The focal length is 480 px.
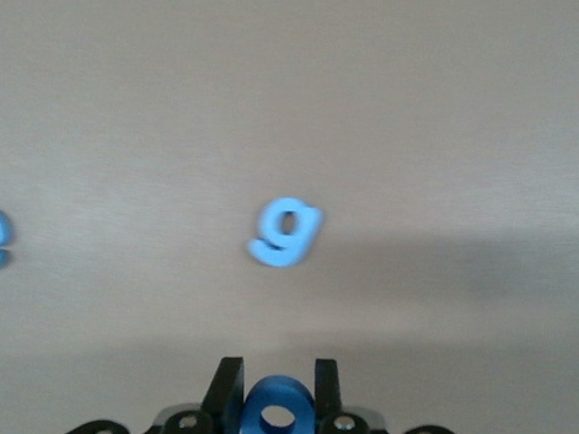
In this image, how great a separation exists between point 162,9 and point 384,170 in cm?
13.3

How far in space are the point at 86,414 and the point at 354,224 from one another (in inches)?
6.08

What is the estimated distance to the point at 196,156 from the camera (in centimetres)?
23.0

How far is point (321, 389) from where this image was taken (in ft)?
0.451

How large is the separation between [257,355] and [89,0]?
18.9 centimetres

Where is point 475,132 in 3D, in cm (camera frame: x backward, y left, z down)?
(-23.2, -9.2, -4.2)

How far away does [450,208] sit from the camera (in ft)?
0.755

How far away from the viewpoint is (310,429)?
0.482ft

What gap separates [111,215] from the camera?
9.01 inches

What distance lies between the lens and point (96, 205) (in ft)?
0.751

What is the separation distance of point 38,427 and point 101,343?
0.157 feet

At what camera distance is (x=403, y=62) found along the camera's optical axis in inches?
9.19

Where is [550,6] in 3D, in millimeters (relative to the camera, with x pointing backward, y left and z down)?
(-235, -132, -107)

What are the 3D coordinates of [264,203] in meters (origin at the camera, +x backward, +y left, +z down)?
(-0.230, 0.012, -0.006)

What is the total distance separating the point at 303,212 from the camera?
22.1cm

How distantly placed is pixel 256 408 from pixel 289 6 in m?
0.185

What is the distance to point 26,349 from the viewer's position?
225 mm

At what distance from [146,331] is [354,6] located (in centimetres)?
18.7
